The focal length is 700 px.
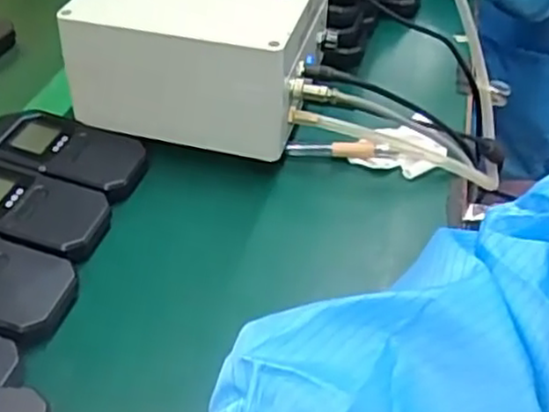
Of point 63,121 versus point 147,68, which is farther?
point 63,121

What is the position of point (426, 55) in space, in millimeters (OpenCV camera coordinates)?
(139, -139, 637)

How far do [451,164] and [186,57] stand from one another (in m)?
0.203

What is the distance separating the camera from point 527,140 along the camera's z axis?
905mm

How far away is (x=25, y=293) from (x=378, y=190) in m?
0.246

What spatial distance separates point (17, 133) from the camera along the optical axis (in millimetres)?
484

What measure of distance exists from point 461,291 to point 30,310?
0.746 ft

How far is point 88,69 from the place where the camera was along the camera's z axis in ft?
1.539

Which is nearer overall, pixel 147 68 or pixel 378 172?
pixel 147 68

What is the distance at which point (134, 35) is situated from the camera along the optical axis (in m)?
0.442

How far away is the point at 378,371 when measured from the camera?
0.300 metres

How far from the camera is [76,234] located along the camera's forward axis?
42.9cm

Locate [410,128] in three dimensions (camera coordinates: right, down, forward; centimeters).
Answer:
(9.6, -5.6, 49.7)

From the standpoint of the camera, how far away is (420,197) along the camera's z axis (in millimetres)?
494

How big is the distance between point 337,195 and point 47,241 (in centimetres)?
19.9

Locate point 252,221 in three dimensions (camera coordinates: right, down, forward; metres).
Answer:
(-0.016, 0.009, 0.482)

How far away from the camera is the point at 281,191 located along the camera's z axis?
19.38 inches

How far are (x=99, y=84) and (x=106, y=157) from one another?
0.051 m

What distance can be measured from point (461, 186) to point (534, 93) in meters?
0.427

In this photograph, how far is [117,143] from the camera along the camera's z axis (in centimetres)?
49.5
